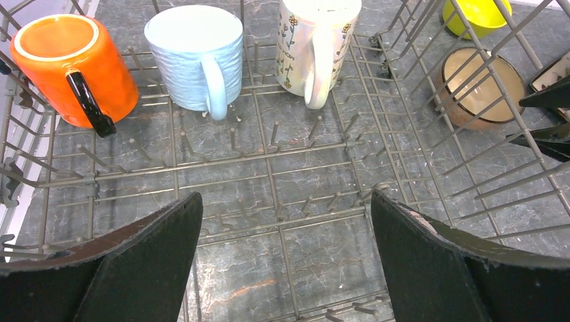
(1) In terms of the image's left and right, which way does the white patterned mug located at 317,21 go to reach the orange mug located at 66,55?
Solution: left
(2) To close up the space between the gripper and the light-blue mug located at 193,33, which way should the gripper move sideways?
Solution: left
